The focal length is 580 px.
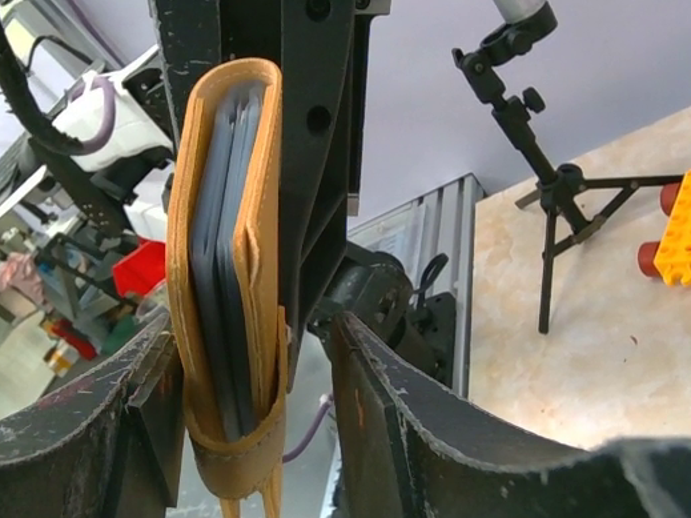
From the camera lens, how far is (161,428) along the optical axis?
104 millimetres

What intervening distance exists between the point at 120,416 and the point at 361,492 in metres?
0.046

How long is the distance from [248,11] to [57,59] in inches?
26.40

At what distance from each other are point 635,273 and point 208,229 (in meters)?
0.461

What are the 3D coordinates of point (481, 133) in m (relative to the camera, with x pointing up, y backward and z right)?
(0.150, -0.708, 0.159)

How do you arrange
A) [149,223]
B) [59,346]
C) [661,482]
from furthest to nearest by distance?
[59,346], [149,223], [661,482]

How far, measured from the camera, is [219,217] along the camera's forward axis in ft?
0.338

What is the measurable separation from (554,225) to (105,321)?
3.660 m

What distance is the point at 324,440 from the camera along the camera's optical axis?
57.1 centimetres

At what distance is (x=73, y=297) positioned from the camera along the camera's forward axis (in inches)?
135.25

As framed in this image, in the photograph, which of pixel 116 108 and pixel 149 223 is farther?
pixel 149 223

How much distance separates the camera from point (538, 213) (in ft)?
2.015

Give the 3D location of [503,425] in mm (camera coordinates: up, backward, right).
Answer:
(-23, -84, 22)

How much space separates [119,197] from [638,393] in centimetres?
43.7

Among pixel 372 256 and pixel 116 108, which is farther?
pixel 372 256

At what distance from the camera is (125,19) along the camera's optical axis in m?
0.681

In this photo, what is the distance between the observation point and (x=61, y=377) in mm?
3963

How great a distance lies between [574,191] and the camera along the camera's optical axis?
0.512m

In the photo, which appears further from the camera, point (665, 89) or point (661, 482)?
point (665, 89)

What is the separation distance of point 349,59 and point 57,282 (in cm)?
358.3

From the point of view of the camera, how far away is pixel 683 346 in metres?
0.418

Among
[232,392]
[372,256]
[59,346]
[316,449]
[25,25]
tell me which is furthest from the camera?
[59,346]

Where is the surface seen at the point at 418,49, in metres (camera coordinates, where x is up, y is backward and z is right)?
(0.233, -0.649, 0.079)
